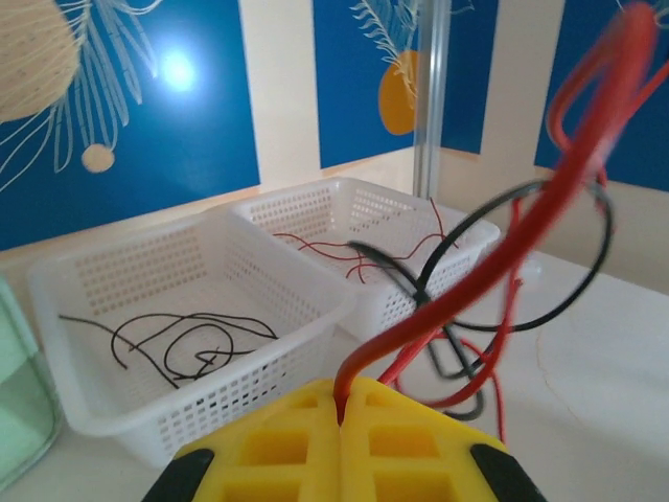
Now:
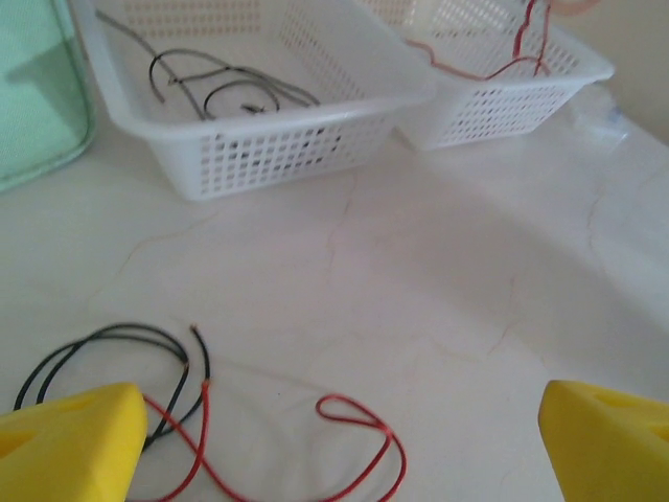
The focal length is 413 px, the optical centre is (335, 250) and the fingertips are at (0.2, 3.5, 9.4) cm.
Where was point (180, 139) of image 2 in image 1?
[136, 425]
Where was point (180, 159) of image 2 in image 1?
[140, 438]
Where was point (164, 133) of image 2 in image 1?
[121, 425]
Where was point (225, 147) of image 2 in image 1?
[180, 413]
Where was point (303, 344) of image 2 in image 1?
out of view
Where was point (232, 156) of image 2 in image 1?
[189, 416]
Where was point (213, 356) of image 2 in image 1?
out of view
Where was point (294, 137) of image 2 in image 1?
[242, 381]
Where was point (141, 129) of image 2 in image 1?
[98, 428]
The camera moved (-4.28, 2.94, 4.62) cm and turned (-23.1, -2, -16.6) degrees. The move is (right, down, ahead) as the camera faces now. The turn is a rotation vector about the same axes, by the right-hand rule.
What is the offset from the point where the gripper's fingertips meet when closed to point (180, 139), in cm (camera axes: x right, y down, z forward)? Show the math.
Match in image 1: (136, 425)
Lens distortion: small
Corrected for the turn = (136, 425) rotated by (23.1, 2, 16.6) degrees = (148, 194)
Disparity in y = 194 − 139 = 55 px
Pixels from centre = 194 − 250 = -56 px
Depth = (focal length × move down − pixels from centre × move ahead) ÷ disparity = (413 × 2.94 − (-56) × 4.62) ÷ 55 = (1214.22 − (-258.72)) ÷ 55 = 1472.94 ÷ 55 = 26.8 cm
Right of the camera = (x − centre x) × depth ÷ focal length = (180 − 335) × 26.8 ÷ 413 = -10.1 cm
Down from the camera = (y − centre y) × depth ÷ focal length = (139 − 250) × 26.8 ÷ 413 = -7.2 cm
Offset = (right, down, depth) − fingertips = (-10.1, -7.2, 26.8) − (0.2, 3.5, 9.4) = (-10.3, -10.7, 17.4) cm
Between the fingers? no
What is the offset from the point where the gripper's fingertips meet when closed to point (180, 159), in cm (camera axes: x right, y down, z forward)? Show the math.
Match in image 1: (140, 438)
Lens distortion: small
Corrected for the turn = (140, 438) rotated by (23.1, 2, 16.6) degrees = (151, 206)
Disparity in y = 206 − 159 = 47 px
Pixels from centre = 206 − 250 = -44 px
Depth = (focal length × move down − pixels from centre × move ahead) ÷ disparity = (413 × 2.94 − (-44) × 4.62) ÷ 47 = (1214.22 − (-203.28)) ÷ 47 = 1417.5 ÷ 47 = 30.2 cm
Right of the camera = (x − centre x) × depth ÷ focal length = (180 − 335) × 30.2 ÷ 413 = -11.3 cm
Down from the camera = (y − centre y) × depth ÷ focal length = (159 − 250) × 30.2 ÷ 413 = -6.7 cm
Offset = (right, down, depth) − fingertips = (-11.3, -6.7, 30.2) − (0.2, 3.5, 9.4) = (-11.5, -10.2, 20.8) cm
Between the fingers? no
